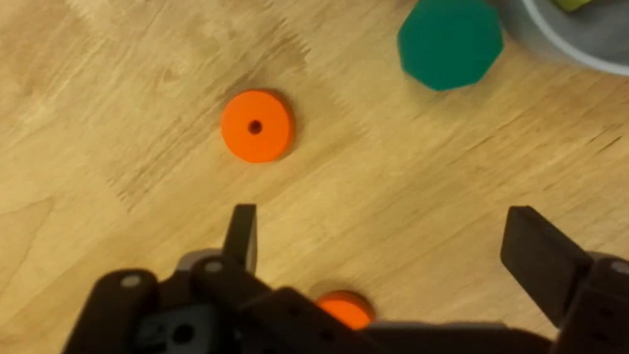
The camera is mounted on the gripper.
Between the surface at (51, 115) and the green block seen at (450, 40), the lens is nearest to the green block seen at (450, 40).
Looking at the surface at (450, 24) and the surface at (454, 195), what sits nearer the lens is the surface at (450, 24).
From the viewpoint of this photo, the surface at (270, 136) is 0.227 meters away.
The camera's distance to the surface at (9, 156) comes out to 0.264 meters.
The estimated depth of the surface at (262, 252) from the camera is 0.251 meters.
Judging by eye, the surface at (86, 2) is 0.239 meters from the camera.
